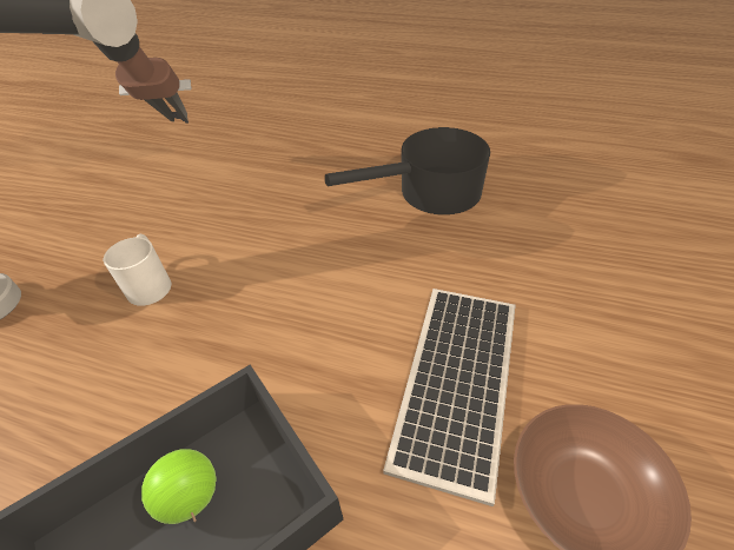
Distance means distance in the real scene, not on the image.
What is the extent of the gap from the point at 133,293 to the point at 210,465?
347 mm

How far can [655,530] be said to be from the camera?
1.571ft

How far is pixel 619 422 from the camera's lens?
0.540 m

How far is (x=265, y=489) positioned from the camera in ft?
1.765

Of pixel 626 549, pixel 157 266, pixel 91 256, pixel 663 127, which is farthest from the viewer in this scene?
pixel 663 127

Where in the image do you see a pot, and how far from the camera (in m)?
(437, 158), 0.973 m

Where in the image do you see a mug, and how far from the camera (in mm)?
(140, 277), 708 mm

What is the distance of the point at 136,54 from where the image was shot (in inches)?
27.17

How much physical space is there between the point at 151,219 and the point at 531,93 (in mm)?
1010

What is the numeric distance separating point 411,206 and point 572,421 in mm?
496

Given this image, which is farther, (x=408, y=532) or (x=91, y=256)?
(x=91, y=256)

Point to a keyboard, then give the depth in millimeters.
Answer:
(455, 398), 593 millimeters

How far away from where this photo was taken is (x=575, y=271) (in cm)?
76.4

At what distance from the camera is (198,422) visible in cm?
56.4

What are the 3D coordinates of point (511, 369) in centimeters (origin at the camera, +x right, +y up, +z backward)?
(20.5, -13.4, -64.0)

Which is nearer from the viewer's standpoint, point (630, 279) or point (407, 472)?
point (407, 472)

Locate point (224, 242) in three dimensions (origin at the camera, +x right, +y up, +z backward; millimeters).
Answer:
(-269, 62, -850)

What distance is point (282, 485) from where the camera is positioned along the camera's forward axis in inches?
21.26

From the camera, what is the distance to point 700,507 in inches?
20.05

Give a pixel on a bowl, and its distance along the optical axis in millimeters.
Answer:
[600,484], 526 millimeters

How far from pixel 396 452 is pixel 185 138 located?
3.082ft
